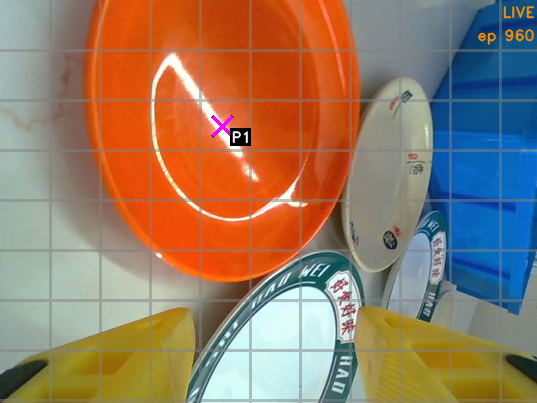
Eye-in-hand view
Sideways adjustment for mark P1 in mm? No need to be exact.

23 mm to the left.

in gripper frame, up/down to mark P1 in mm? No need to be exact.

39 mm up.

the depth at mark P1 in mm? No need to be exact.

Roughly 146 mm.

